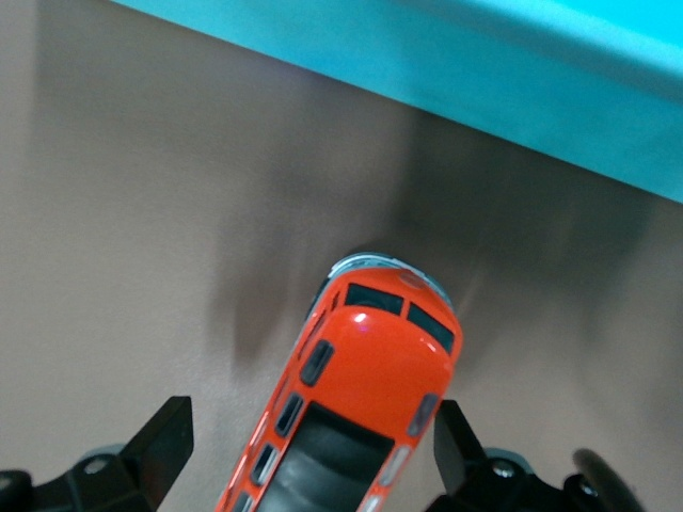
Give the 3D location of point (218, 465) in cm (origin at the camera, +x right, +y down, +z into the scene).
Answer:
(-5.6, 9.3, 18.4)

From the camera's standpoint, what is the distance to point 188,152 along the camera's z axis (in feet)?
0.553

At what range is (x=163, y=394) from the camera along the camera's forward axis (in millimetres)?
181

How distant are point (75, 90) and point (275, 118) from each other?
84 mm

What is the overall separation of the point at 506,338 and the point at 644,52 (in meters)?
0.118

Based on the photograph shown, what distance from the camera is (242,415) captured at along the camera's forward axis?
0.180 m

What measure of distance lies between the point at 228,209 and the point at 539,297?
132mm

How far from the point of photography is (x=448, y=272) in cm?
16.9

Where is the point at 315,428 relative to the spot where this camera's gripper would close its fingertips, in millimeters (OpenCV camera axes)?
(2, -10, -44)

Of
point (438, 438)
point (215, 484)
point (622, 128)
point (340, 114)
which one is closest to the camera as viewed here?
point (622, 128)

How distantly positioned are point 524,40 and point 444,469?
12.5 centimetres

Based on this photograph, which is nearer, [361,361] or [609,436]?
[361,361]

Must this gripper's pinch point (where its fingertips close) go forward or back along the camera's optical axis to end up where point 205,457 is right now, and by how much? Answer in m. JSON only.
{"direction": "forward", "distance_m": 0.020}

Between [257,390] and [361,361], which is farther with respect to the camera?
[257,390]

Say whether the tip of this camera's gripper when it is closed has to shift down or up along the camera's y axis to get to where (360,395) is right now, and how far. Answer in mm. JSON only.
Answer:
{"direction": "up", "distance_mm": 20}

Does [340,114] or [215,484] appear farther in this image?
[215,484]

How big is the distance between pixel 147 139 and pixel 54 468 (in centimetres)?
15.6

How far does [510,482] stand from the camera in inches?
3.88

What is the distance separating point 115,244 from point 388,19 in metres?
0.142

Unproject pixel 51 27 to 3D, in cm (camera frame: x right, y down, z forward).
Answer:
(-11.8, -9.3, 16.5)

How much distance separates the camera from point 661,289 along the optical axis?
165 mm

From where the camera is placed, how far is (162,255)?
17.4 centimetres

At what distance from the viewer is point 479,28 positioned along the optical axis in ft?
0.288

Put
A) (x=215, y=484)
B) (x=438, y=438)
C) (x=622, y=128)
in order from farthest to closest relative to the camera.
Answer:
(x=215, y=484) > (x=438, y=438) > (x=622, y=128)

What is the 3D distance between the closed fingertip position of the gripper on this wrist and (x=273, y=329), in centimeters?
3.7

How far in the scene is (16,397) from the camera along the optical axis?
18.5 centimetres

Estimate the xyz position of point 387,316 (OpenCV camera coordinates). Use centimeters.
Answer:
(1.3, 1.7, 12.1)
